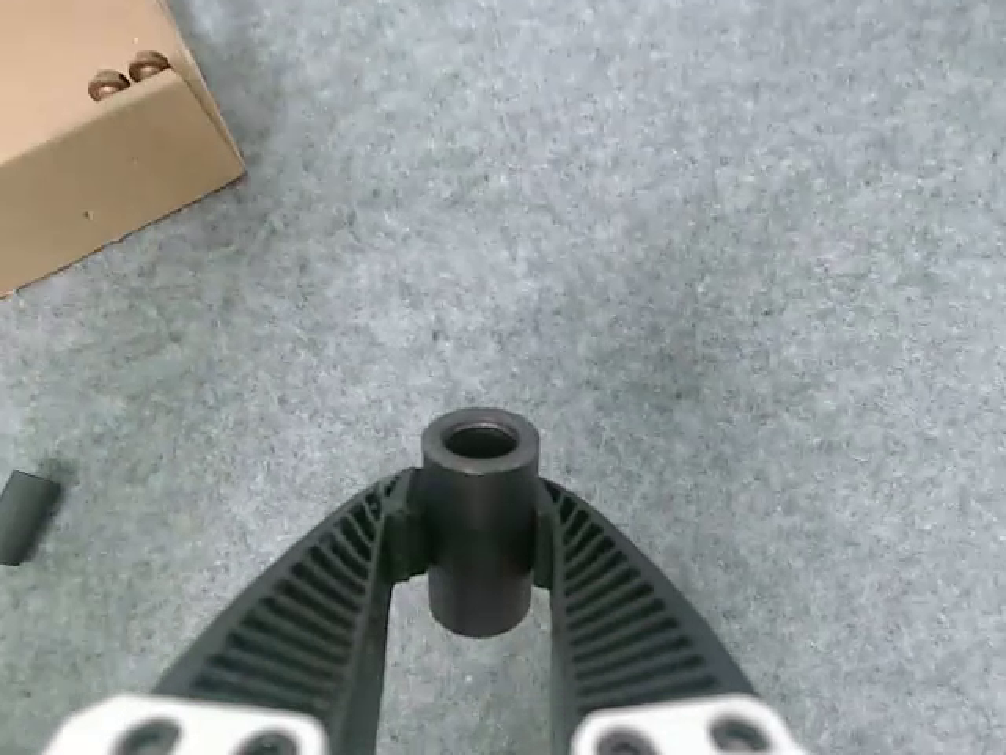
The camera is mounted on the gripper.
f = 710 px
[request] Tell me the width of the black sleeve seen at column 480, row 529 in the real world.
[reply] It's about 21 millimeters across.
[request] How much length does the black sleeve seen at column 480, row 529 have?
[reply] I'd put the black sleeve seen at column 480, row 529 at 43 millimeters.
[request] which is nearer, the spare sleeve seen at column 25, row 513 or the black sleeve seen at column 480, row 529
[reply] The black sleeve, by the look of it.
